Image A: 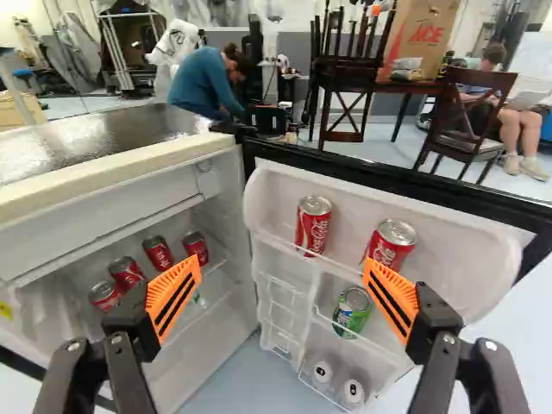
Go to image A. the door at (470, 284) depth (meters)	0.26
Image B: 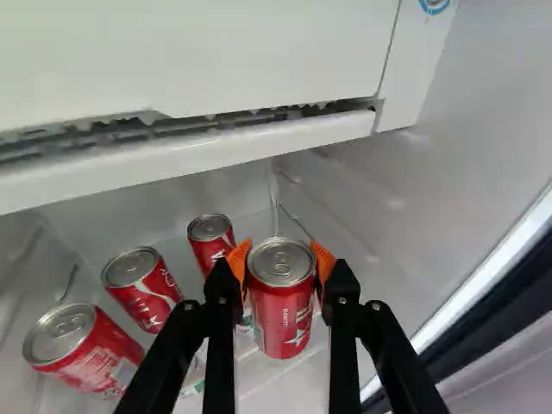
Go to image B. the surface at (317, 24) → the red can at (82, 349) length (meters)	0.27
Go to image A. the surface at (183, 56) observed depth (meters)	1.90
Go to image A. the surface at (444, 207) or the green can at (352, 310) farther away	green can at (352, 310)
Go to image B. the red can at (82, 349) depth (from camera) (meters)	0.16
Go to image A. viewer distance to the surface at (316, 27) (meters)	1.78
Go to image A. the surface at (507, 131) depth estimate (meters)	1.95
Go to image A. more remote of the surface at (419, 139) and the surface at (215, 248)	surface at (419, 139)
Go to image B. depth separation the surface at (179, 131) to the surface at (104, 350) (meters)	0.08
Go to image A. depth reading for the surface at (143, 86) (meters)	4.46
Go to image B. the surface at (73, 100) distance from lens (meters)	0.07
